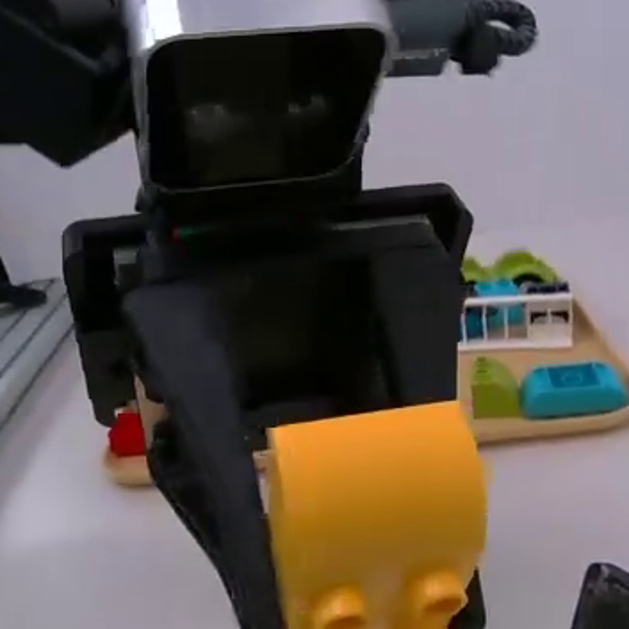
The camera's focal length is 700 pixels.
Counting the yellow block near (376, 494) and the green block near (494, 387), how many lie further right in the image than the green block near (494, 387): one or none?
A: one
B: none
B: none
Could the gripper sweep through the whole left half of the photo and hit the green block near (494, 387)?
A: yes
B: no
B: no
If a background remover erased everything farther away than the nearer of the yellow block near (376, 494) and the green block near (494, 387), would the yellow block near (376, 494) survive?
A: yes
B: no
A: yes
